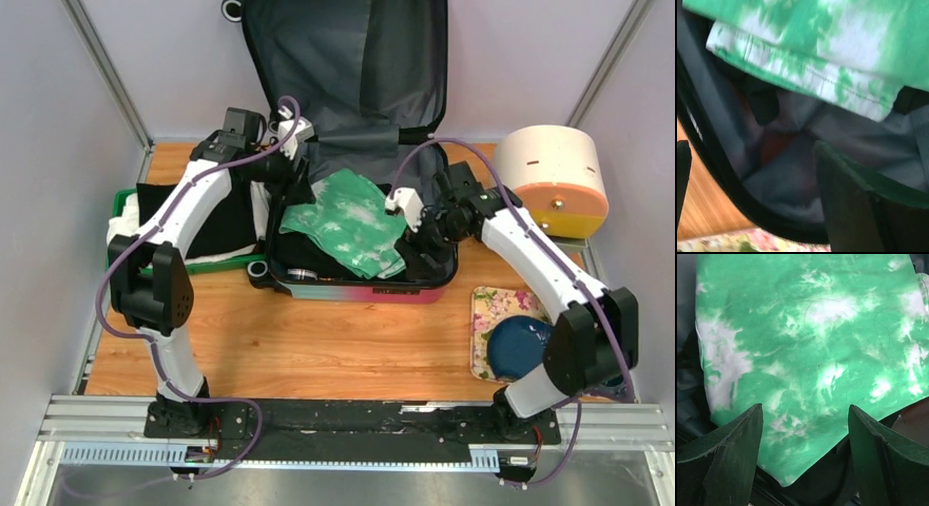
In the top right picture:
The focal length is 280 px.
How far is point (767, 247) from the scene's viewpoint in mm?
330

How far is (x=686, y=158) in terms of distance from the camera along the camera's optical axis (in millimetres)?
129

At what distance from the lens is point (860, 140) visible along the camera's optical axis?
25.4cm

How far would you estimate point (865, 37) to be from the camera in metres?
0.19

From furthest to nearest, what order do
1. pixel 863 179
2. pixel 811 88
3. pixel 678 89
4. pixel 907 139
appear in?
pixel 907 139 → pixel 811 88 → pixel 678 89 → pixel 863 179

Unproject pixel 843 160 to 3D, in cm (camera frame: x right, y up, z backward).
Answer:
(1.5, -1.4, -11.6)

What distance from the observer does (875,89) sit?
21.3 centimetres

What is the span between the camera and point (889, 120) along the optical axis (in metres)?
0.24

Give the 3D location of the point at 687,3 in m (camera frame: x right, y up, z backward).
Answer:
(-0.068, 0.073, -0.150)

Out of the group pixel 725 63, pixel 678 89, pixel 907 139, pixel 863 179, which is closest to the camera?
pixel 863 179

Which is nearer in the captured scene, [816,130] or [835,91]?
[835,91]

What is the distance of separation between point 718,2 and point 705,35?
28 millimetres

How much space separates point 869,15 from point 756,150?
0.12 metres

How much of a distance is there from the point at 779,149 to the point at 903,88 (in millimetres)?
107

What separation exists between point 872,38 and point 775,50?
0.06 m

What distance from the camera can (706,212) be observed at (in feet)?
1.04

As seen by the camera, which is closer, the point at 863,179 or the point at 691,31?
the point at 863,179

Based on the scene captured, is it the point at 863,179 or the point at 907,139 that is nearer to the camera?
the point at 863,179

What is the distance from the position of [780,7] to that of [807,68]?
45 millimetres

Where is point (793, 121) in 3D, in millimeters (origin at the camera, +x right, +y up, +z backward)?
(-9, 4, -250)

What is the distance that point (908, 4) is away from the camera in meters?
0.18

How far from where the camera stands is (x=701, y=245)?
326mm

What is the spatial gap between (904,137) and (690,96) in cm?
17.5
